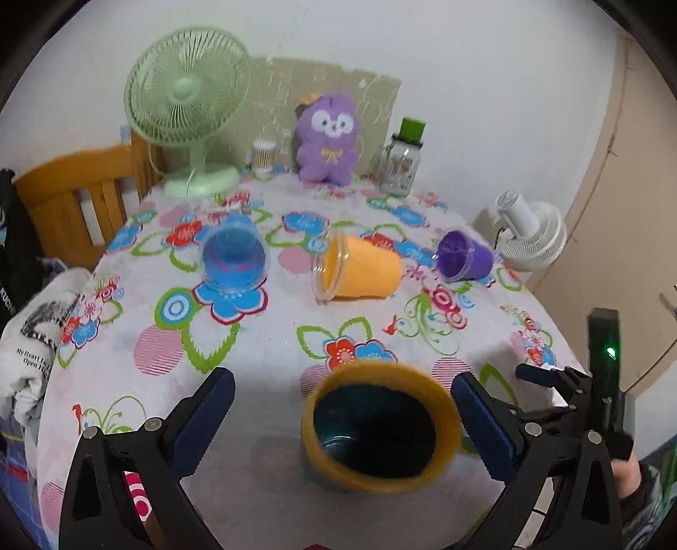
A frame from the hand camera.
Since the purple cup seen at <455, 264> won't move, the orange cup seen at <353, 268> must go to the right in the image to meet it.
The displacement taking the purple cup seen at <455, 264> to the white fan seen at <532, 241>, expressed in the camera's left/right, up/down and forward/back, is 448 millimetres right, 126 millimetres up and 296 millimetres forward.
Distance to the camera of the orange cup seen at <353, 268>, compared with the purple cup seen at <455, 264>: closer.
